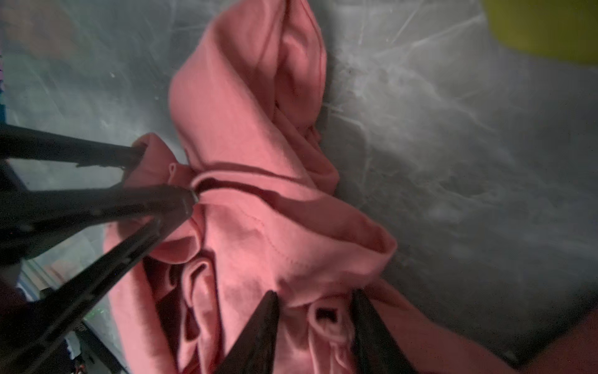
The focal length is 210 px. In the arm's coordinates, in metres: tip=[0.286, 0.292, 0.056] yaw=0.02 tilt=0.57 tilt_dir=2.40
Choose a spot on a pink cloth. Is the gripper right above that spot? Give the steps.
Pink cloth: pixel (268, 234)
Spot straight below the gripper: (309, 300)
Gap right in the picture ≈ -0.016 m
Gap up in the picture ≈ 0.028 m
Picture right, in the arm's axes = (cos(yaw), sin(yaw)) = (cos(0.02), sin(0.02)) = (1.000, 0.020)
Picture up, in the arm's axes = (-sin(yaw), cos(yaw)) = (-0.020, 1.000)
Move = gap right × picture right + gap up × picture up = -0.016 × (1.000, 0.020) + 0.028 × (-0.020, 1.000) = (-0.017, 0.028) m
Goal = tip + move = (0.286, 0.292) + (-0.017, 0.028) = (0.269, 0.320) m
Distance to move = √((-0.017)² + 0.028²) = 0.033 m
Lined up (within 0.02 m)? 0.033 ≥ 0.02, so no
